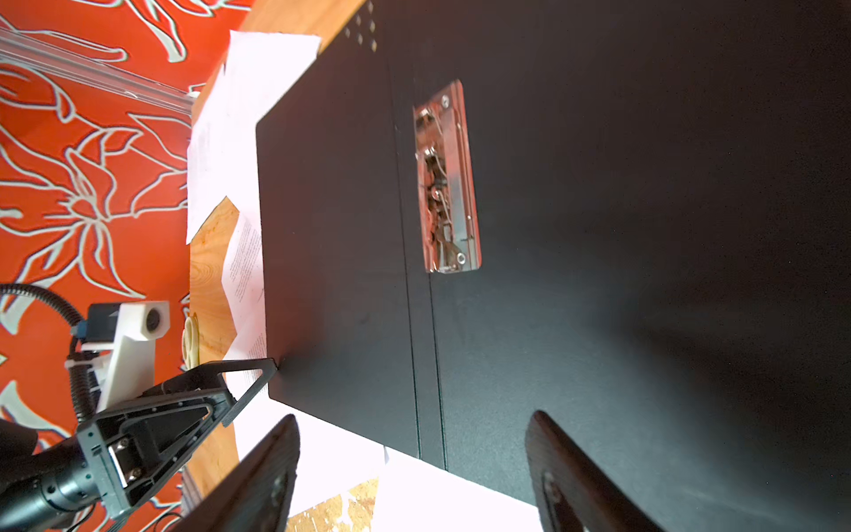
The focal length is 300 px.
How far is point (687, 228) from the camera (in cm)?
10.3
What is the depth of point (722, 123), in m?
0.098
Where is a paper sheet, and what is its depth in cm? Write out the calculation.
Position in the image: (243, 257)
Edges: (239, 216), (244, 320)
Size in the image = sqrt((244 - 239)^2 + (320 - 216)^2) = 104 px
Physical size ≈ 13.5 cm
Depth = focal length * physical size / size in the image = 300 * 13.5 / 104 = 38.9 cm
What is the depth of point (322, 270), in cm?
26.5
